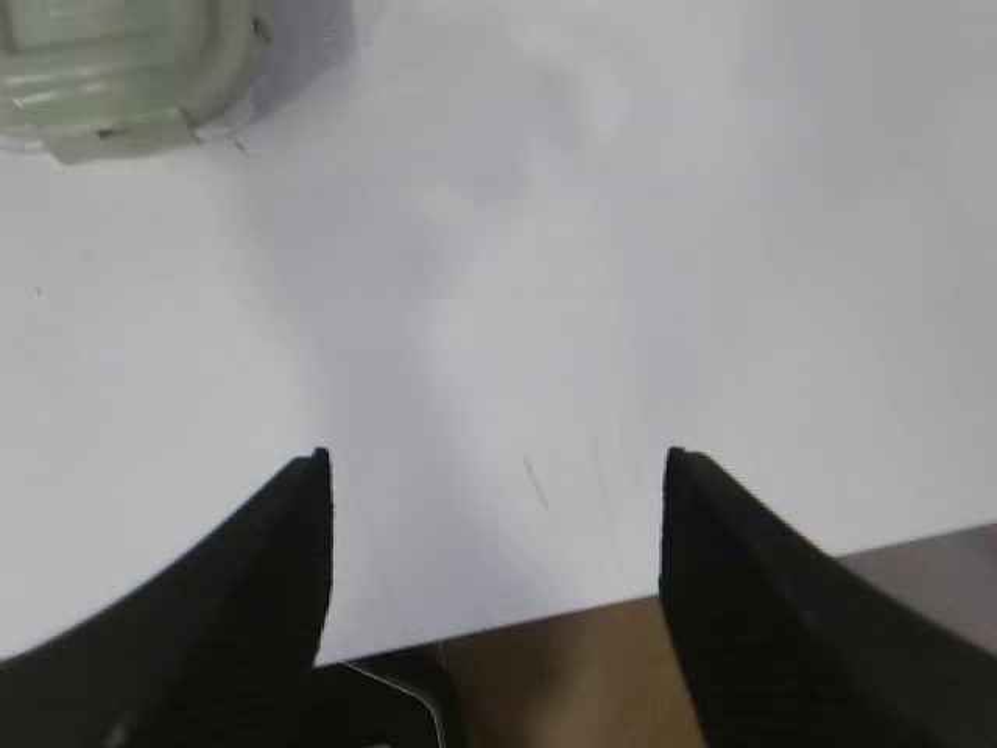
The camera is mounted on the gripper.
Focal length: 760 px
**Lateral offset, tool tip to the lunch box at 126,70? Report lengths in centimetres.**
Left by 11.6 cm

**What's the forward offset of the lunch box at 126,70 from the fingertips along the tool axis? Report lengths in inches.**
6.6 in

